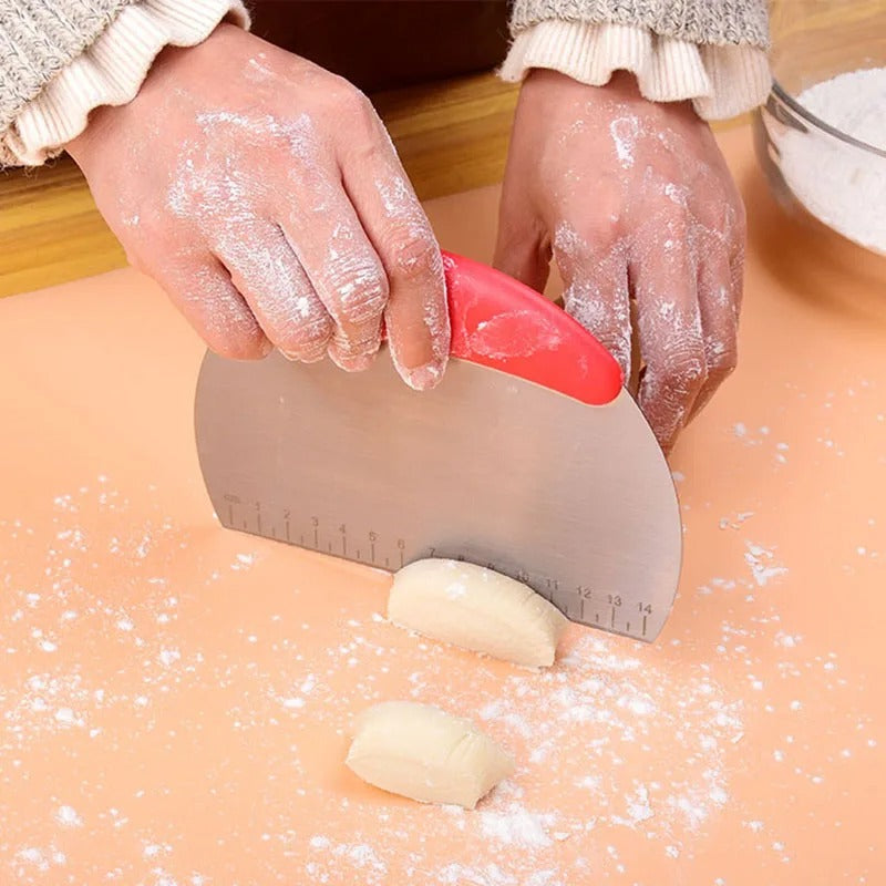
Taking its longest dimension, the ribbed cuff at <648, 63> measures about 3 inches.
The estimated length of the dough scraper at <457, 457> is 6 inches.
The actual length of the dough piece at <476, 610> is close to 2 inches.
